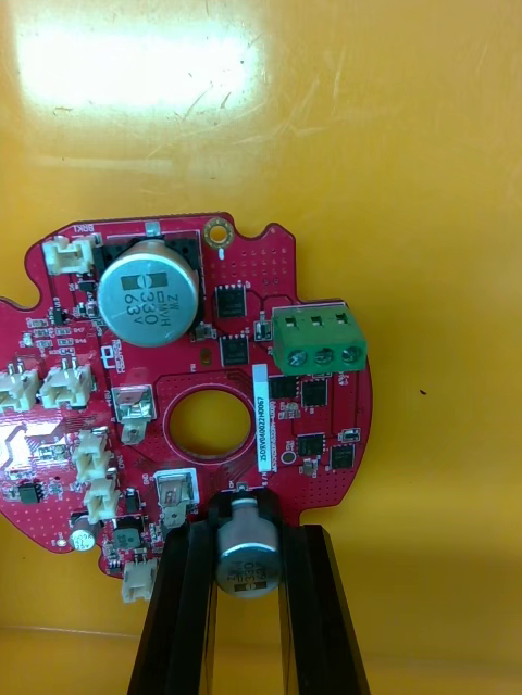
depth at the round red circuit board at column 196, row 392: 4.0 inches
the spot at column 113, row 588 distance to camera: 5.0 inches
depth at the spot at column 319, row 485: 4.4 inches
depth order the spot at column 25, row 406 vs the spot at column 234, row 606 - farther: The spot at column 234, row 606
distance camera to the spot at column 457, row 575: 4.9 inches
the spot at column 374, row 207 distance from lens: 3.7 inches
